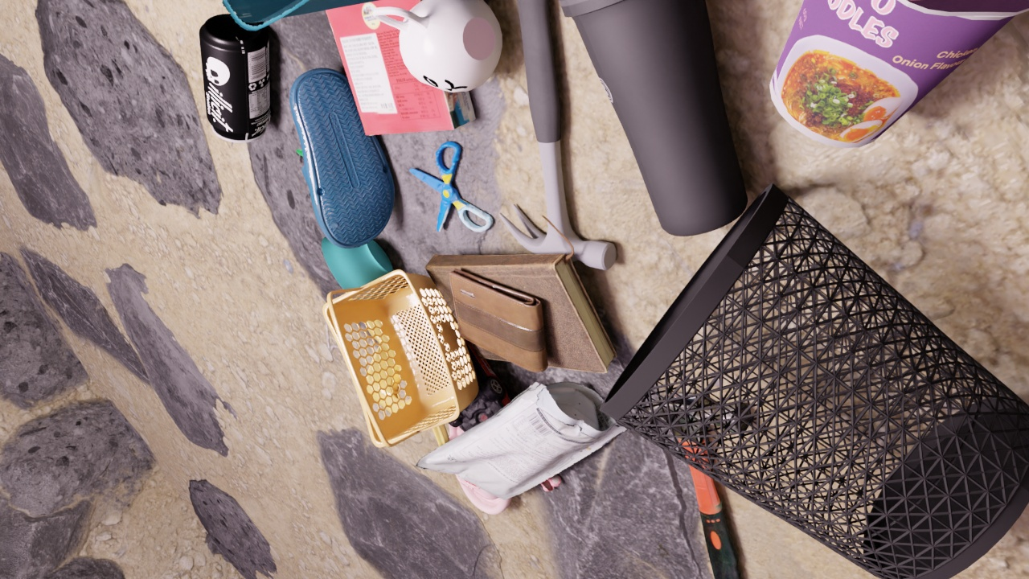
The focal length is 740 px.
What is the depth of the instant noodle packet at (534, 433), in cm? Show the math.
Edges: (417, 464), (625, 429)
True size ≈ 26.4 cm
Size in pixels = √((625 − 417)² + (464 − 429)²) = 211 px
Distance = focal length × true size ÷ size in pixels = 740 × 26.4 ÷ 211 = 92.6 cm
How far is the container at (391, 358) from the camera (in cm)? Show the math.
Edges: (376, 279), (433, 427)
True size ≈ 18.6 cm
Size in pixels = √((433 − 376)² + (427 − 279)²) = 159 px
Distance = focal length × true size ÷ size in pixels = 740 × 18.6 ÷ 159 = 86.6 cm
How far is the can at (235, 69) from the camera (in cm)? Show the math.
Edges: (229, 14), (233, 140)
True size ≈ 16.2 cm
Size in pixels = √((233 − 229)² + (140 − 14)²) = 126 px
Distance = focal length × true size ÷ size in pixels = 740 × 16.2 ÷ 126 = 95.1 cm
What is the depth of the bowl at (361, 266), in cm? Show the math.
Edges: (326, 263), (392, 263)
True size ≈ 8.7 cm
Size in pixels = 392 − 326 = 66 px
Distance = focal length × true size ÷ size in pixels = 740 × 8.7 ÷ 66 = 97.5 cm
